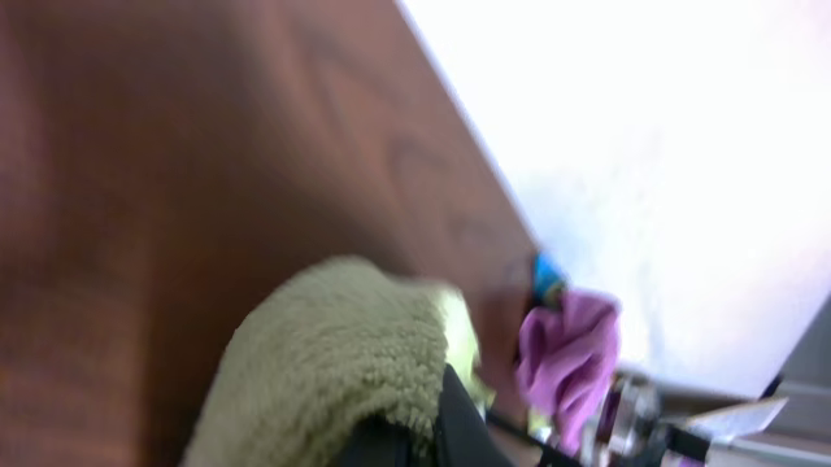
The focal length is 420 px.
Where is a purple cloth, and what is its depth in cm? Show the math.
Pixel: (569, 339)
Edges: (545, 414), (585, 292)
Apparent span = sqrt((585 - 545)**2 + (414 - 292)**2) = 128 px
Real span ~ 16.1 cm
Distance from the camera = focal length * real span / apparent span = 420 * 16.1 / 128 = 52.8 cm
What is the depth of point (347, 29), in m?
0.25
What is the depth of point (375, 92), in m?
0.28
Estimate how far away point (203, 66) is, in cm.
17.3
